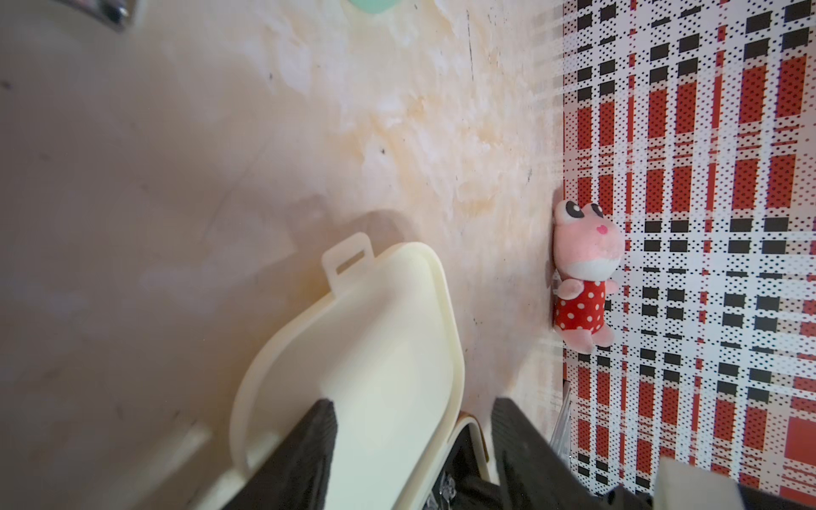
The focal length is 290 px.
Prompt: If the arm on the image's left takes whichever of the two is further left, which does it take, the lid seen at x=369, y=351 or the pink frog toy?
Response: the lid

Prompt: In a frame centered on the pink frog toy with image x pointing right, is the x coordinate of the lid negative or positive?
Response: negative

